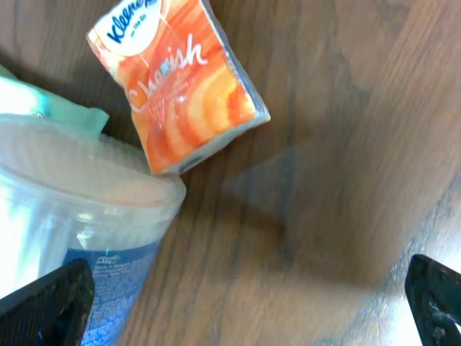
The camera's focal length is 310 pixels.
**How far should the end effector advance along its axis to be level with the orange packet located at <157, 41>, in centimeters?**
6.2 centimeters

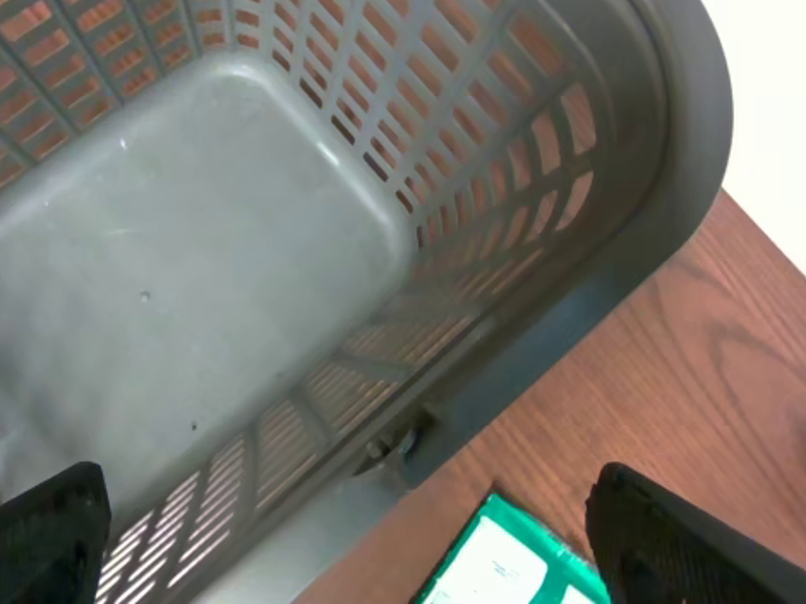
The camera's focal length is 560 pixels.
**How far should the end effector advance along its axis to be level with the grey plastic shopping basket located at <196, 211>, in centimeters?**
33.1 centimeters

